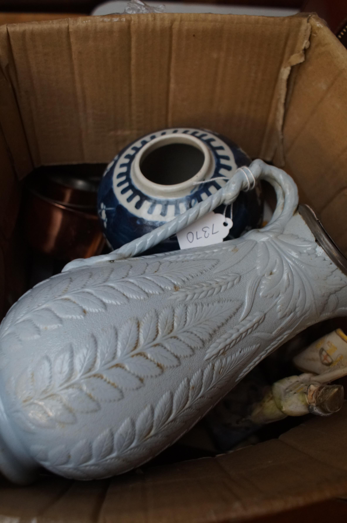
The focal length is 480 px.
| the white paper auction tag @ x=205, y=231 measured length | 4.0 centimetres |
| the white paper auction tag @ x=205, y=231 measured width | 2.0 centimetres |
